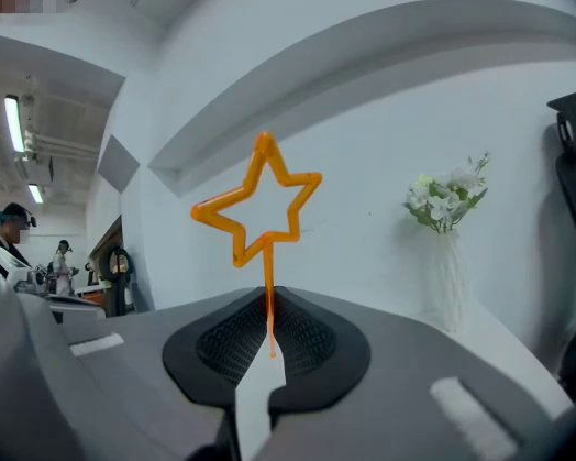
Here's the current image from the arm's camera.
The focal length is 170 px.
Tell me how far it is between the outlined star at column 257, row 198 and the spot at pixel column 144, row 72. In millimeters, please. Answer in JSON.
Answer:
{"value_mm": 1131}
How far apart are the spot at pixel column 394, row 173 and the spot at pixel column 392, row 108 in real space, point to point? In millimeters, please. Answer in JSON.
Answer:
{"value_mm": 180}
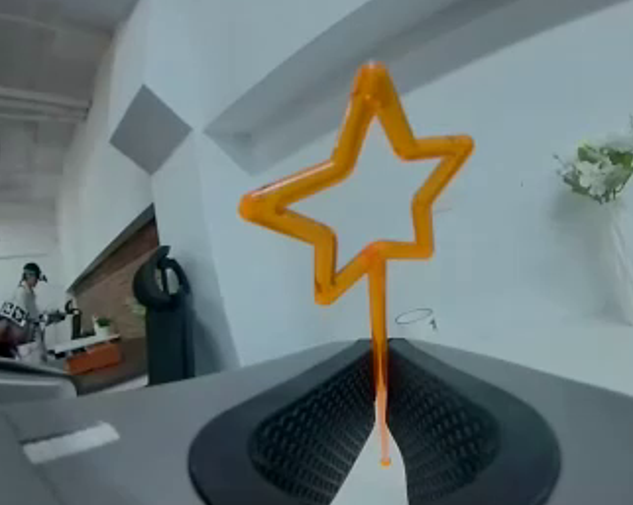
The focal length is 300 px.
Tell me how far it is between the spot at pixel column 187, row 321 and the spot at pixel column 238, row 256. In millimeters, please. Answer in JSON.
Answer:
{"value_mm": 246}
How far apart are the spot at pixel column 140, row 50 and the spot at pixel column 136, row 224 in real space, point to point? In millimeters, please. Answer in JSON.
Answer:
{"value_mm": 980}
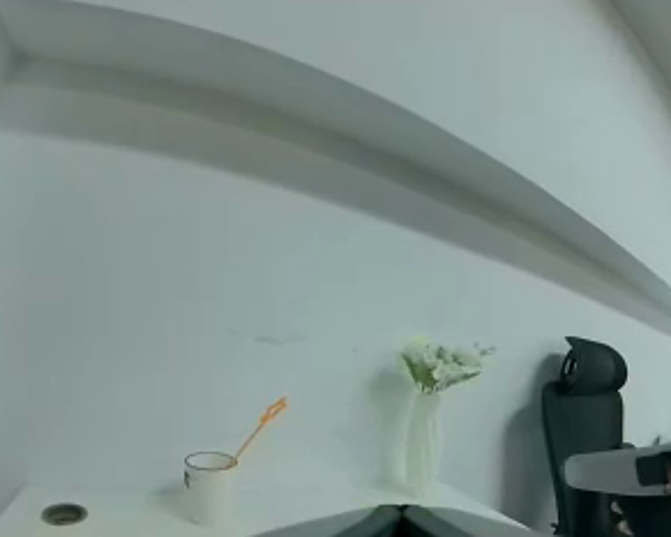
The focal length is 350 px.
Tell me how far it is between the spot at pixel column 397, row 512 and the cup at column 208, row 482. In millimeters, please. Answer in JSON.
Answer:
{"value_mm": 452}
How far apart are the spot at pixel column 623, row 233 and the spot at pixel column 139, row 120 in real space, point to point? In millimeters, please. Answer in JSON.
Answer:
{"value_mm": 1341}
